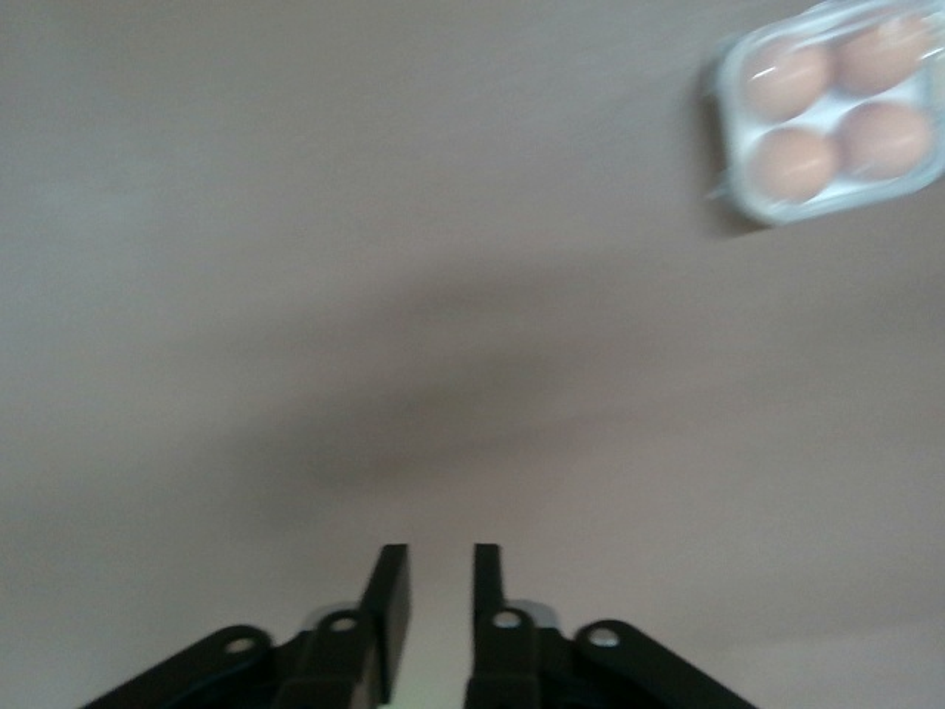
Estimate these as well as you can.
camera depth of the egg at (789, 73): 28.7 centimetres
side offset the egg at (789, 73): 16.8 centimetres right
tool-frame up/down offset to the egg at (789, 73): 19.6 centimetres up
